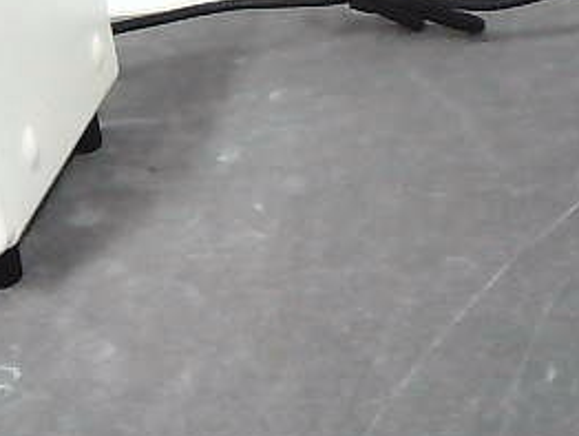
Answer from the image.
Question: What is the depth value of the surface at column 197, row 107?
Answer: 59.5 cm.

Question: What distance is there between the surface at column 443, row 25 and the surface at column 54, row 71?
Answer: 28.9 cm.

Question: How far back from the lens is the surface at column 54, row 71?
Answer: 46.2 cm.

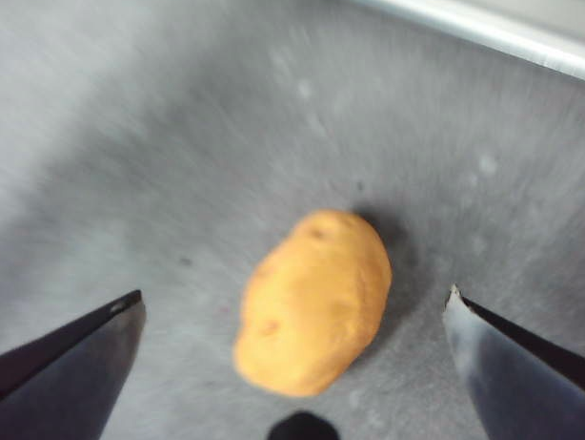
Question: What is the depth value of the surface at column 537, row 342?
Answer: 9.9 cm.

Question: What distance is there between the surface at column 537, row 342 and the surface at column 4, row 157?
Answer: 41.1 cm.

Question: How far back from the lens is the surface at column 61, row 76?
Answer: 37.1 cm.

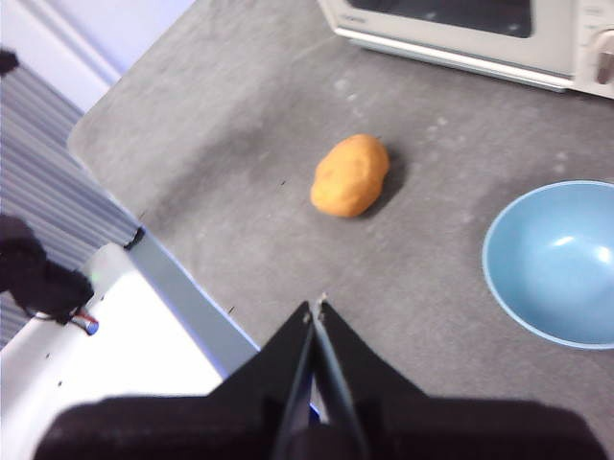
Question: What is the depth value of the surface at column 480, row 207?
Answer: 39.7 cm.

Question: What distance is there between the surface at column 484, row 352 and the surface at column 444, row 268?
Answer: 7.8 cm.

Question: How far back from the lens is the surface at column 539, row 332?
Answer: 27.2 cm.

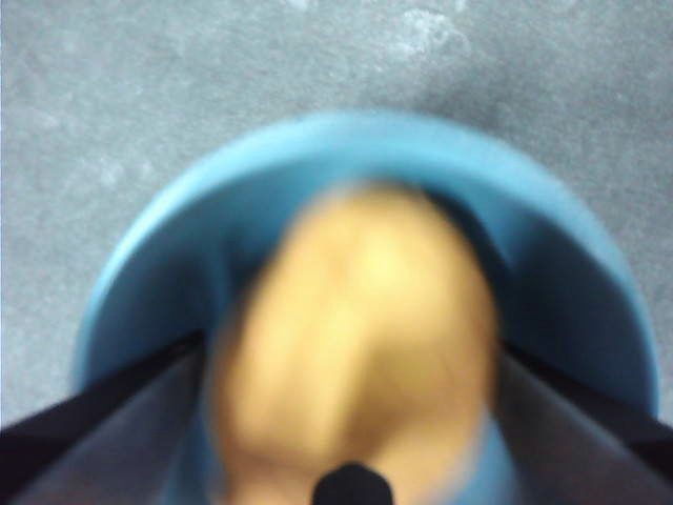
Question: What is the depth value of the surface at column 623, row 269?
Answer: 11.1 cm.

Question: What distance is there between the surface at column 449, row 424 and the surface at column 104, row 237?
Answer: 13.2 cm.

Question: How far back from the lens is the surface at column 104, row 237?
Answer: 16.6 cm.

